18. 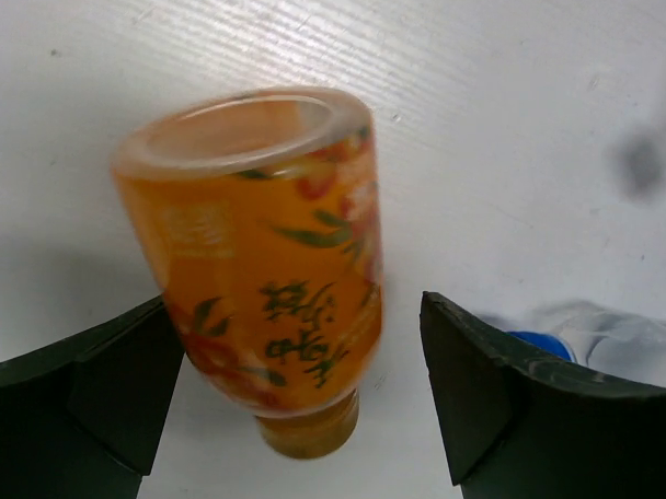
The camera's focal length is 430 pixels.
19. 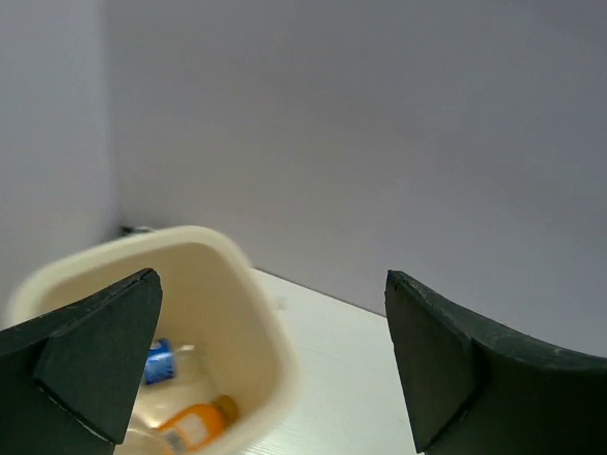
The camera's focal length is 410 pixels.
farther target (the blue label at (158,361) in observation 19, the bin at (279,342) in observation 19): The blue label.
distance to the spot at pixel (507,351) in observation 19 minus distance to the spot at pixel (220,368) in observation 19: -0.431 meters.
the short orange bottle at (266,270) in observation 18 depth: 0.093 meters.
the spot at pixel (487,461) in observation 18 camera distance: 0.089 meters.
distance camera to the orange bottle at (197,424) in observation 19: 0.467 meters.
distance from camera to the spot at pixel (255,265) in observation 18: 0.092 meters.
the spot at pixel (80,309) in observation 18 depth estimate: 0.151 meters.
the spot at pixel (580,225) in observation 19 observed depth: 0.487 meters.
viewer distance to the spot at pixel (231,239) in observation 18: 0.089 meters.
